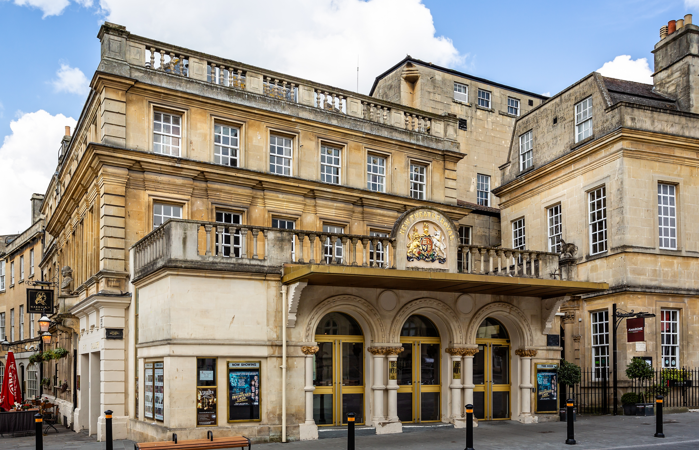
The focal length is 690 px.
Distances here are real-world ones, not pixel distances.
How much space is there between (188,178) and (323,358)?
22.0ft

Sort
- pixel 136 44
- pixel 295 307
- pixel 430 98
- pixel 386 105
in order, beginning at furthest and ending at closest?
pixel 430 98 → pixel 386 105 → pixel 136 44 → pixel 295 307

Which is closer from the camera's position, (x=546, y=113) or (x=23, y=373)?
(x=546, y=113)

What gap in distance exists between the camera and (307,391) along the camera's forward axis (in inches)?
643

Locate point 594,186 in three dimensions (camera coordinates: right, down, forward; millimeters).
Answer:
(8937, -1428, 25332)

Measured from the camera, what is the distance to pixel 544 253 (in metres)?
19.3

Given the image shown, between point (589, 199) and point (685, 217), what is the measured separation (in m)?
3.25

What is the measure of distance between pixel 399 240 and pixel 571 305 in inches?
449

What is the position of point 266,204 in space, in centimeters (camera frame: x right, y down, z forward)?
(-256, -63, 2122)

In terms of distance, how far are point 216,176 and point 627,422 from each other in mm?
13766

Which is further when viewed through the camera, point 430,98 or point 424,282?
point 430,98

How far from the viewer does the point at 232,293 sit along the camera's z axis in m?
15.9

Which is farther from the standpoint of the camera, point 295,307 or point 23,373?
point 23,373

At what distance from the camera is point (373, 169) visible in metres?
23.7

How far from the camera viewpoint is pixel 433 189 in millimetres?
24709

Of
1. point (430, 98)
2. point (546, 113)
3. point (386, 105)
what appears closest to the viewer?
point (386, 105)

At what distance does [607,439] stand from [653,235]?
10339 mm

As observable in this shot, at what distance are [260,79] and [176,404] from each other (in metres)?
10.7

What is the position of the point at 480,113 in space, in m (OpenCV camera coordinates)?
(7.63, -6.49, 40.20)

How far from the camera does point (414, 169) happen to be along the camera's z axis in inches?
971

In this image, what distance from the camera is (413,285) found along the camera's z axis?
17.3 metres

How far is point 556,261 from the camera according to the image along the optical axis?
762 inches

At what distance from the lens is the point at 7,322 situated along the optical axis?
40515 millimetres
